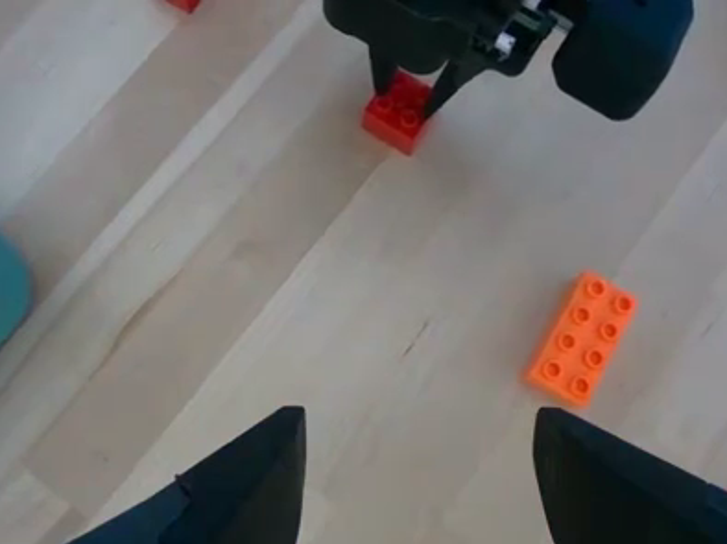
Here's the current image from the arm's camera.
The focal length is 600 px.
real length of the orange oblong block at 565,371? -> 6.5 centimetres
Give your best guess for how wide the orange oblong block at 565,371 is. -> 3.2 centimetres
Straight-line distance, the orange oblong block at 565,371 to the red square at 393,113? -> 16.2 centimetres
